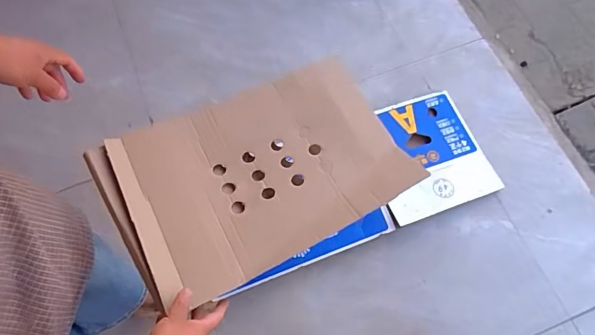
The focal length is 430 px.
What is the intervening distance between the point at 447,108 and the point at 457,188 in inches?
10.43

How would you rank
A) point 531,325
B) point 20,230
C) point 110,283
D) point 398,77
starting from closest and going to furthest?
point 20,230
point 110,283
point 531,325
point 398,77

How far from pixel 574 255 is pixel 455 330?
0.395 metres

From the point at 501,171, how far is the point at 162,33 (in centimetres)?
122.4

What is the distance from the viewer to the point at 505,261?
115.2 cm

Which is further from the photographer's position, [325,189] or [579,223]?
[579,223]

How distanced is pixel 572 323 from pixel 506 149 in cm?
48.9

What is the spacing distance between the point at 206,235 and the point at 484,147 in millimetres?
948

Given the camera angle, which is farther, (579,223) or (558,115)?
(558,115)

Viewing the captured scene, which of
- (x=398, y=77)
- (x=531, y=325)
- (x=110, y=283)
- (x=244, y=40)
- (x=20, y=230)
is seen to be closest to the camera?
(x=20, y=230)

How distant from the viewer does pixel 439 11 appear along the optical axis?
149.1cm

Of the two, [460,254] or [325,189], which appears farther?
[460,254]

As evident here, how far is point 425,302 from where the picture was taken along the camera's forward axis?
3.645ft

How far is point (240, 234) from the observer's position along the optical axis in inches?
25.52

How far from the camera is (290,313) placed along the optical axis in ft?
3.597

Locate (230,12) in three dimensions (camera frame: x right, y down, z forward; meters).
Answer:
(-0.244, -0.564, 1.556)

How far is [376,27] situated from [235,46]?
49.5 centimetres

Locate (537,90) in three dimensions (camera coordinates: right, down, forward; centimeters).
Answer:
(79.1, -25.4, 141.1)

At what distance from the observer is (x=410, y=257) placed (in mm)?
1171

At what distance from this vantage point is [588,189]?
4.022 feet

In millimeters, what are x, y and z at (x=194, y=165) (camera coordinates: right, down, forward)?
(-168, -4, 701)

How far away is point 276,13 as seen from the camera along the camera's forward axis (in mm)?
1526

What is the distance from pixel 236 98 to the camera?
77.1cm
